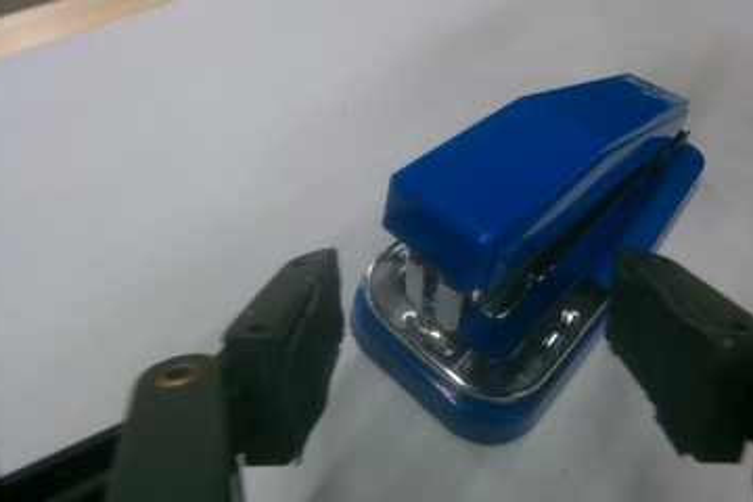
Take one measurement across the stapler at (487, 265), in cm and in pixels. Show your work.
True size ~ 10.4 cm
Edges: (406, 388), (612, 78)
Size in the image = sqrt((612 - 406)**2 + (388 - 78)**2) = 372 px
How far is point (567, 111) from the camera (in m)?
0.10
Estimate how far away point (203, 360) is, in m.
0.06
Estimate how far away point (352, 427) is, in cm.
11.1
